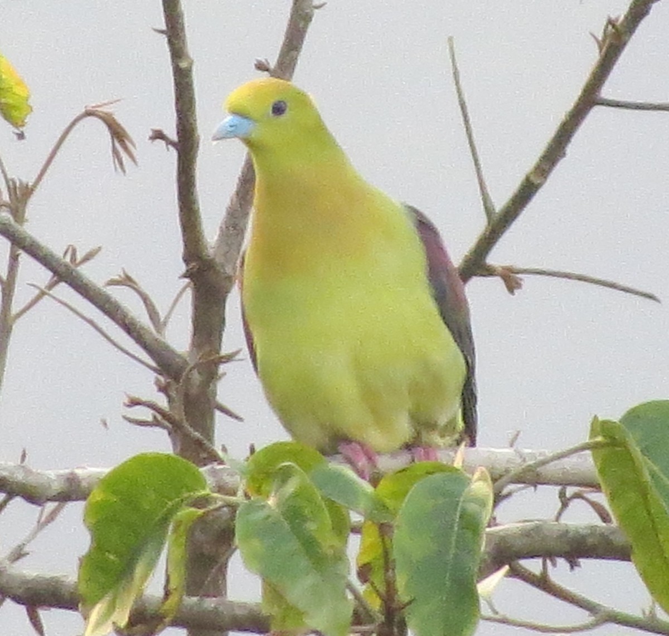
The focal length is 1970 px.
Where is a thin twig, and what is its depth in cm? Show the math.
Position in the image: (469, 136)
Opposite edges: (448, 37), (491, 221)
Span in pixels = sqrt((491 - 448)^2 + (221 - 37)^2) = 189 px
True span: about 10.0 cm
Depth = focal length * true span / span in pixels = 1970 * 10.0 / 189 = 104.2 cm
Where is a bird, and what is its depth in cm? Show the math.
Position in the image: (345, 294)
Opposite edges: (255, 80), (418, 457)
Span in pixels = sqrt((418 - 255)^2 + (457 - 80)^2) = 411 px
True span: about 23.3 cm
Depth = focal length * true span / span in pixels = 1970 * 23.3 / 411 = 111.7 cm
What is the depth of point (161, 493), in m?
0.744
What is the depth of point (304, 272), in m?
1.105
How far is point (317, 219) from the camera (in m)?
1.117
